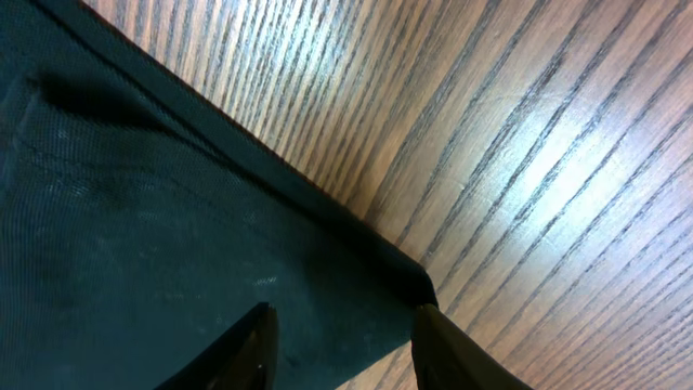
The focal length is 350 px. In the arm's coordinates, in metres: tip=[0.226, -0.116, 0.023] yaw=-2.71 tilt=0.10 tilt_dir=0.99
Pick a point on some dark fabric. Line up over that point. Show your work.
Dark fabric: pixel (167, 229)
Spot straight below the gripper: (350, 255)
Error right in the picture ~ -0.066 m
Error up in the picture ~ 0.006 m
Picture right, in the arm's axes = (cos(yaw), sin(yaw)) = (cos(-2.71), sin(-2.71)) = (-0.908, -0.418)
Picture up, in the arm's axes = (-sin(yaw), cos(yaw)) = (0.418, -0.908)
Move = error right * picture right + error up * picture up = -0.066 * (-0.908, -0.418) + 0.006 * (0.418, -0.908) = (0.062, 0.022) m
Target = tip + move = (0.226, -0.116) + (0.062, 0.022) = (0.288, -0.094) m
Length of the move = sqrt(0.062**2 + 0.022**2) = 0.066 m
Already lined up (within 0.02 m)? 0.066 >= 0.02, so no
